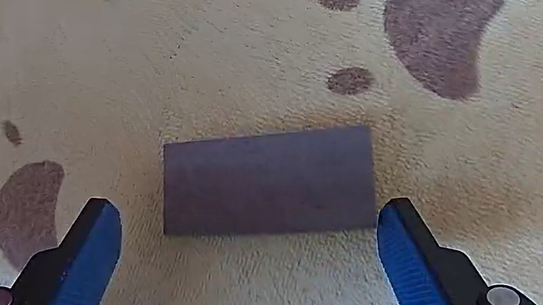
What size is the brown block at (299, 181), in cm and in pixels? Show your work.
Actual span ~ 6.3 cm
Endpoints: (163, 193), (373, 176)
Span in pixels = sqrt((373 - 163)**2 + (193 - 176)**2) = 211 px
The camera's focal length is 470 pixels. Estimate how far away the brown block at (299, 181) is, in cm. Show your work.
Distance from the camera = focal length * actual span / span in pixels = 470 * 6.3 / 211 = 14.0 cm
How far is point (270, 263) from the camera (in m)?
0.130
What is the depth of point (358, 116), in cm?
13.6
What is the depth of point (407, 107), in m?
0.133
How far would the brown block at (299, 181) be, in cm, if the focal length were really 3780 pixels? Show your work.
Distance from the camera = focal length * actual span / span in pixels = 3780 * 6.3 / 211 = 112.9 cm
